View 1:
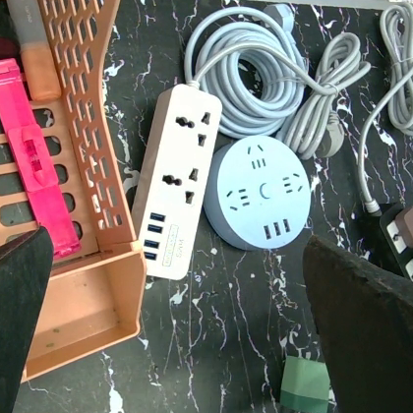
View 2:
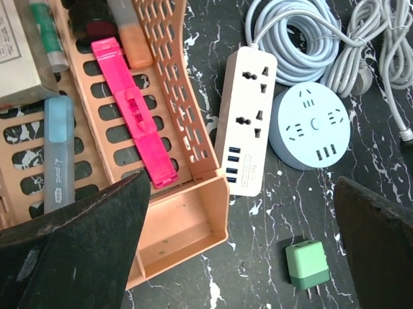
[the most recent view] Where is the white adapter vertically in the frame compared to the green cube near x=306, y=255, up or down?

up

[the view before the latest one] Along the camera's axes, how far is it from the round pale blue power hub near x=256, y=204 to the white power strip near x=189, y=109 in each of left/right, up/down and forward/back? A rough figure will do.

left 62 mm; up 80 mm; back 38 mm

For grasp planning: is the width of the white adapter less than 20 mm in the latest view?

no

